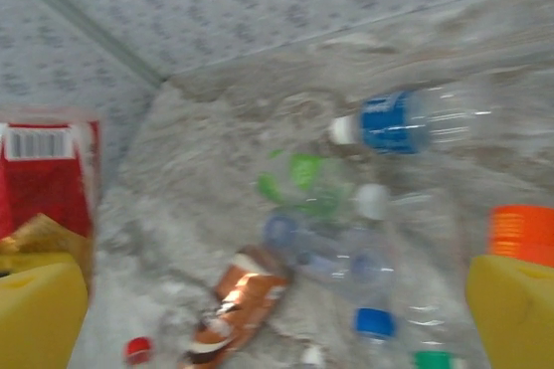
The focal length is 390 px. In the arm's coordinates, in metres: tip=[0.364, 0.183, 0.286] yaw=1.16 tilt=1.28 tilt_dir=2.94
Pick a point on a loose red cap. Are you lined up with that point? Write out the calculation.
Loose red cap: pixel (137, 349)
Spot straight below the gripper: below the image
Offset right in the image: about -0.341 m
Offset up in the image: about 0.084 m
Image right, in the arm's axes = (cos(yaw), sin(yaw)) = (cos(1.16), sin(1.16)) = (0.399, 0.917)
Image up, in the arm's axes = (-sin(yaw), cos(yaw)) = (-0.917, 0.399)
Move = offset right * image right + offset up * image up = -0.341 * (0.399, 0.917) + 0.084 * (-0.917, 0.399) = (-0.213, -0.279) m
Target = tip + move = (0.364, 0.183) + (-0.213, -0.279) = (0.151, -0.096) m
Distance to move = sqrt((-0.213)^2 + (-0.279)^2) = 0.351 m
Lined up (within 0.02 m)? 0.351 >= 0.02, so no
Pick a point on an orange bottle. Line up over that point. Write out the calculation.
Orange bottle: pixel (539, 238)
Spot straight below the gripper: below the image
Offset right in the image: about 0.061 m
Offset up in the image: about 0.078 m
Image right, in the arm's axes = (cos(yaw), sin(yaw)) = (cos(1.16), sin(1.16)) = (0.399, 0.917)
Image up, in the arm's axes = (-sin(yaw), cos(yaw)) = (-0.917, 0.399)
Move = offset right * image right + offset up * image up = 0.061 * (0.399, 0.917) + 0.078 * (-0.917, 0.399) = (-0.047, 0.087) m
Target = tip + move = (0.364, 0.183) + (-0.047, 0.087) = (0.317, 0.270) m
Distance to move = sqrt((-0.047)^2 + 0.087^2) = 0.099 m
Lined up before moving (within 0.02 m)? 0.099 >= 0.02, so no
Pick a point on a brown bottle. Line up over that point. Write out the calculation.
Brown bottle: pixel (241, 299)
Spot straight below the gripper: below the image
Offset right in the image: about -0.184 m
Offset up in the image: about 0.098 m
Image right, in the arm's axes = (cos(yaw), sin(yaw)) = (cos(1.16), sin(1.16)) = (0.399, 0.917)
Image up, in the arm's axes = (-sin(yaw), cos(yaw)) = (-0.917, 0.399)
Move = offset right * image right + offset up * image up = -0.184 * (0.399, 0.917) + 0.098 * (-0.917, 0.399) = (-0.163, -0.130) m
Target = tip + move = (0.364, 0.183) + (-0.163, -0.130) = (0.201, 0.053) m
Distance to move = sqrt((-0.163)^2 + (-0.130)^2) = 0.208 m
Lined up before moving (within 0.02 m)? 0.208 >= 0.02, so no
